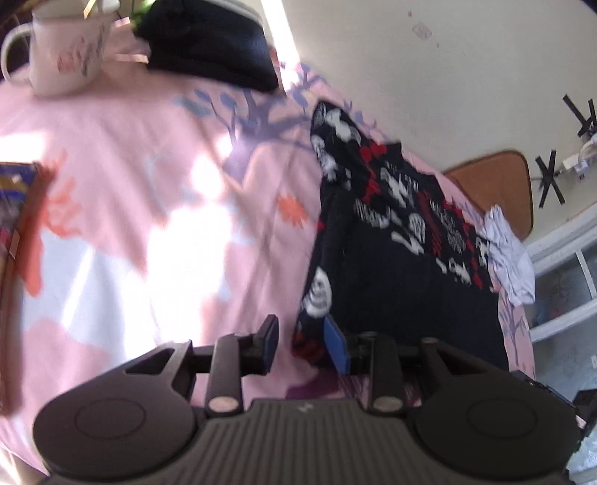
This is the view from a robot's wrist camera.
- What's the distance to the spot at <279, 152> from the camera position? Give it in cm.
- 27.1cm
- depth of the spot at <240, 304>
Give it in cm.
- 17.8cm
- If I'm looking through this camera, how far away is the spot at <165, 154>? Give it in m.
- 0.191m
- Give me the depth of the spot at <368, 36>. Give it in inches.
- 14.5in
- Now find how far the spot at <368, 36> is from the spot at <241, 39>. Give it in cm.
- 23.8cm
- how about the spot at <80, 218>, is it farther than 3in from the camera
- yes
